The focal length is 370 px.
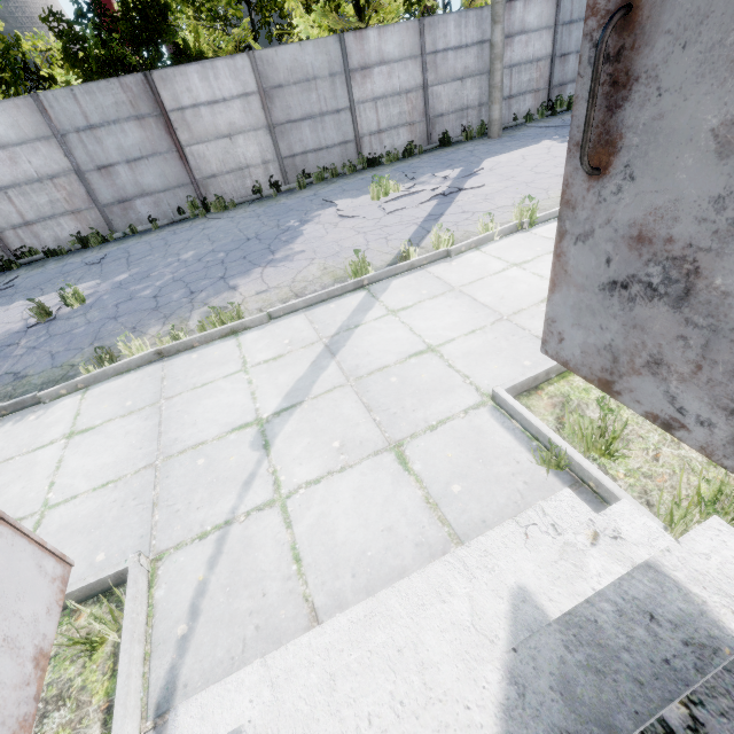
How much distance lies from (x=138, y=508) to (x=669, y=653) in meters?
3.48

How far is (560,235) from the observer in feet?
4.99

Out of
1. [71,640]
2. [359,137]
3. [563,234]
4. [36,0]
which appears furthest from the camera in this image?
[36,0]

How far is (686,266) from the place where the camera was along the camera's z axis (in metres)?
1.13

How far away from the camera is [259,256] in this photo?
7.69 metres

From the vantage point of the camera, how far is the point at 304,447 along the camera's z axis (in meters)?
3.29

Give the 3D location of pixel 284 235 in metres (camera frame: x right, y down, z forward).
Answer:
(-1.91, -3.05, 8.53)

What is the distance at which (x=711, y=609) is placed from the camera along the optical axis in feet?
3.97

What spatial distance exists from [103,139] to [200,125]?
2.69 metres

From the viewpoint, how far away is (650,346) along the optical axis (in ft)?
4.40

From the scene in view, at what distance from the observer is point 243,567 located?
2.53 m

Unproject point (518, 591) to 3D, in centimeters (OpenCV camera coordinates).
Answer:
(67, 98, 161)

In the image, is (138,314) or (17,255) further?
(17,255)

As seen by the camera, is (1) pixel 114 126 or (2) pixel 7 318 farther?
(1) pixel 114 126

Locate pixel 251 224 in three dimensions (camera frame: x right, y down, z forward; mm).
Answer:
(-3116, -3860, 9922)

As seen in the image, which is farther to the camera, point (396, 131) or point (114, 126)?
point (396, 131)

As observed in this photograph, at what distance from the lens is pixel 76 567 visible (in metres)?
2.76

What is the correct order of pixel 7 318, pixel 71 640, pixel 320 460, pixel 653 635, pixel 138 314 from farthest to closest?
1. pixel 7 318
2. pixel 138 314
3. pixel 320 460
4. pixel 71 640
5. pixel 653 635

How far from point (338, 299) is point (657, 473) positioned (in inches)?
164

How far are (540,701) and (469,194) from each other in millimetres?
9090

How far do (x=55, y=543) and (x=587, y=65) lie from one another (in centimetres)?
440

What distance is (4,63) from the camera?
33.6 ft

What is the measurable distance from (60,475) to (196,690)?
267cm
